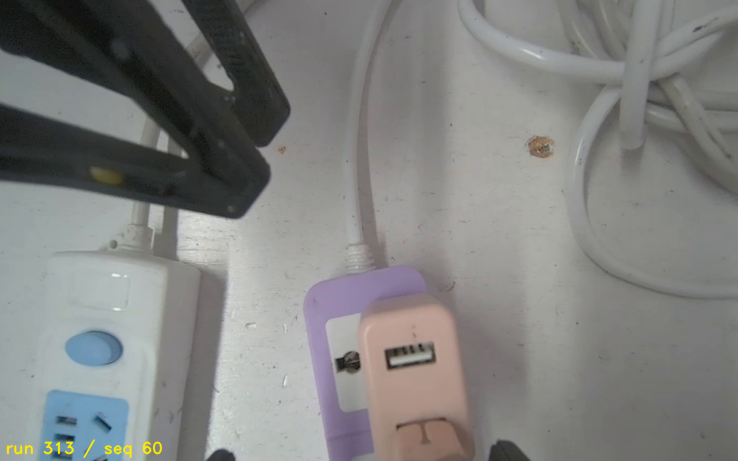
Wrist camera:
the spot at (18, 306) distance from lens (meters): 0.158
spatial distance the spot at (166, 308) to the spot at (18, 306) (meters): 0.090
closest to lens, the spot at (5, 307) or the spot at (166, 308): spot at (166, 308)
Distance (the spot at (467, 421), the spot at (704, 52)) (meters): 0.165
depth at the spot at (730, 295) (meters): 0.164
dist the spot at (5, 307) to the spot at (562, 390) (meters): 0.263
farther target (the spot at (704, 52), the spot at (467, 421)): spot at (704, 52)
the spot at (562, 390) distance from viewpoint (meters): 0.158
